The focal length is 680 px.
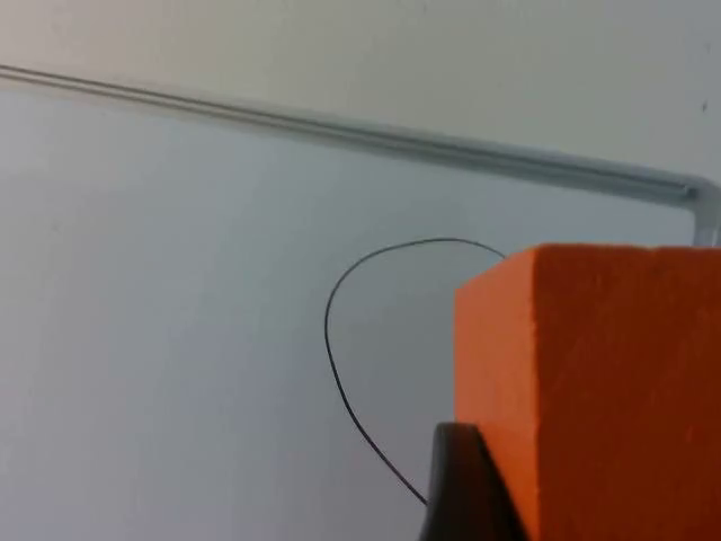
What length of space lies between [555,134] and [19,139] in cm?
29.0

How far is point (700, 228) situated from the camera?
34.1cm

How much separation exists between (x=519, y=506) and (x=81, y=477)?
0.297 meters

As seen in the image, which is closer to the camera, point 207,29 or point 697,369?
point 697,369

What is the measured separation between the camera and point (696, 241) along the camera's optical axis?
34.0 centimetres

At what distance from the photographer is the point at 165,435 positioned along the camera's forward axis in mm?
335

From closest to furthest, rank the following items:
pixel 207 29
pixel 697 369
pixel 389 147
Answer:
pixel 697 369, pixel 389 147, pixel 207 29

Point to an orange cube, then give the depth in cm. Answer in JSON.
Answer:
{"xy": [608, 384], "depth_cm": 8.6}

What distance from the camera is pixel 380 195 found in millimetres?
356

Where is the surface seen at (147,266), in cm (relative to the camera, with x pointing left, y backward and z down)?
(10.9, -35.6, -1.2)

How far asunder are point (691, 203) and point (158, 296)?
0.890ft

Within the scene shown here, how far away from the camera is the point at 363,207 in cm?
35.5

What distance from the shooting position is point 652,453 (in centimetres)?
8.5

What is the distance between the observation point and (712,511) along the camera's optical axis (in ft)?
0.273

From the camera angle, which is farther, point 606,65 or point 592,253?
point 606,65

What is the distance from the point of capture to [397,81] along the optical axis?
14.91 inches

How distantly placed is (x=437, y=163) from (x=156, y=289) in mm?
159

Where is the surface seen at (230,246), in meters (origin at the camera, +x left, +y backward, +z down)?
(0.067, -0.355, -0.023)
